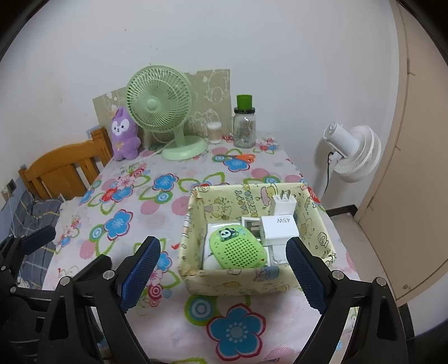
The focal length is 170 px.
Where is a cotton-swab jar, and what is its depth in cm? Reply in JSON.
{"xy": [214, 133], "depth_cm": 61.6}
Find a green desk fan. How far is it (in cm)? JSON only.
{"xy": [160, 109], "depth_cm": 41.0}
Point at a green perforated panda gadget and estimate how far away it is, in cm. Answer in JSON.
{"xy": [238, 249], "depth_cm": 24.7}
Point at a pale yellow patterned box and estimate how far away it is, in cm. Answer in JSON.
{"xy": [235, 281], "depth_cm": 17.1}
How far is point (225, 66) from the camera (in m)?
0.521
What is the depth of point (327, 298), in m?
0.056
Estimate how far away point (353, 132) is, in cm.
58.3
